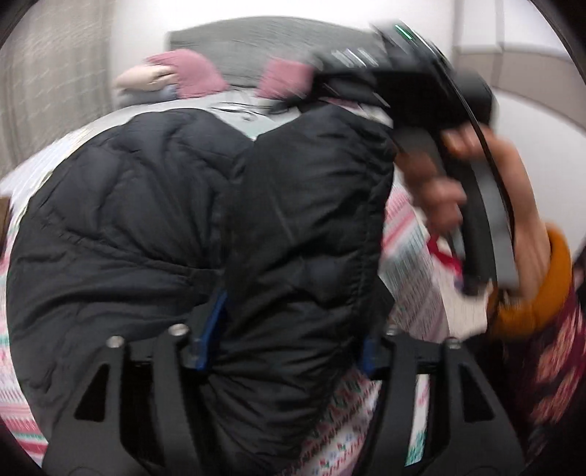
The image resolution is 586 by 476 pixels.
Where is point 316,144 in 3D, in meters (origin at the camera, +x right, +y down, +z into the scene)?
(0.012, -0.032, 0.080)

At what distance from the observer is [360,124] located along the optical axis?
0.083m

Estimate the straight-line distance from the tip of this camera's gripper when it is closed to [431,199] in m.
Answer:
0.119

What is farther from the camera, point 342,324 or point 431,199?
point 431,199

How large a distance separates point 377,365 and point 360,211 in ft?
0.190

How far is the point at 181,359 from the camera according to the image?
0.210ft

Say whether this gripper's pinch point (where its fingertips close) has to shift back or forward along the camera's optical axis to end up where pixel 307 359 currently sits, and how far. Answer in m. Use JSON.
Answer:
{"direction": "back", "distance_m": 0.062}

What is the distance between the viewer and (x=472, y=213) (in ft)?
0.383

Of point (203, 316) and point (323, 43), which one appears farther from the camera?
point (323, 43)

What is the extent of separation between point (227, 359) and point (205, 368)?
0.010 m

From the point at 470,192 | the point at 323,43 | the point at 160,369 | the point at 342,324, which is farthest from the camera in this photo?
the point at 323,43

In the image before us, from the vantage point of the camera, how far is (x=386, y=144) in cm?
8.4

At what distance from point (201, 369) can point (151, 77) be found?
1.605m

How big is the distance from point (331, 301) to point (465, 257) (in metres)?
0.127

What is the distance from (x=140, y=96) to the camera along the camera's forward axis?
111.6 centimetres

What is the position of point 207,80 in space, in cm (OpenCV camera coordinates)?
(-52.7, -103.6, 122.2)

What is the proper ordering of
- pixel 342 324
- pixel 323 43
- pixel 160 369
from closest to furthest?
pixel 160 369 → pixel 342 324 → pixel 323 43

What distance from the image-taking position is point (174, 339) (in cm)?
6.8

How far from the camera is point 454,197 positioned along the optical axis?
0.402 ft

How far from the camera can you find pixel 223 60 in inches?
52.00

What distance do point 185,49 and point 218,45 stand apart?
0.275 metres

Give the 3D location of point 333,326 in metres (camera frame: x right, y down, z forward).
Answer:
(0.017, 0.033, 0.073)

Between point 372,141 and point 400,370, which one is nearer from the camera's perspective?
point 400,370

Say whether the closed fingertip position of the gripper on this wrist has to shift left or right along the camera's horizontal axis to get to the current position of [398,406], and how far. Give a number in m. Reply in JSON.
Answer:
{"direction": "right", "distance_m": 0.031}

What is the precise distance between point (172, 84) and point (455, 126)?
155.2 centimetres

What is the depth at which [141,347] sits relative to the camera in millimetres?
63

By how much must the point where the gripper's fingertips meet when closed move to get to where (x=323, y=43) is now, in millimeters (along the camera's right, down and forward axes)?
(267, -1308, 982)
